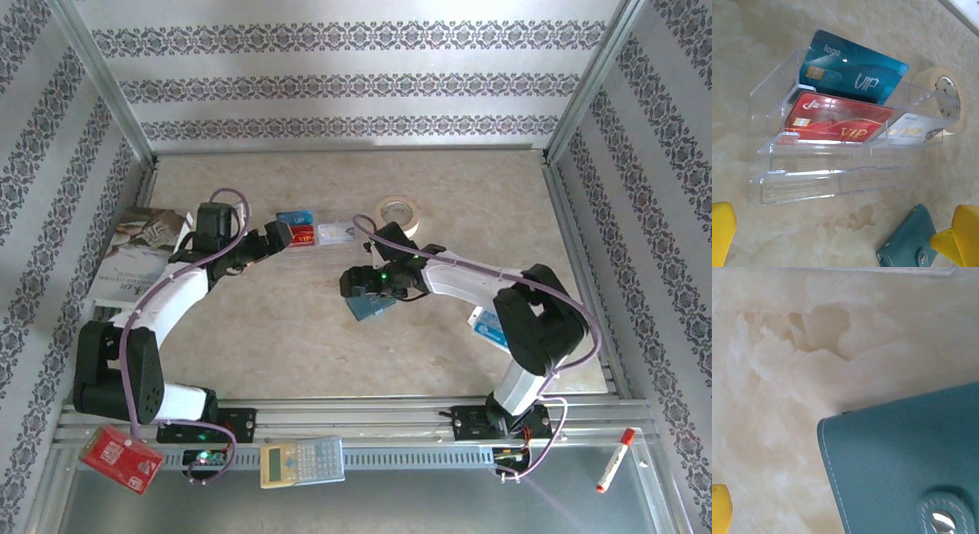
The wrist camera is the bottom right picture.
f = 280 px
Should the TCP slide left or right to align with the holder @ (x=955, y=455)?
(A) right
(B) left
(A)
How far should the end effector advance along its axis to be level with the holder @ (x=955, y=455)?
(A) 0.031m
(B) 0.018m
(B)
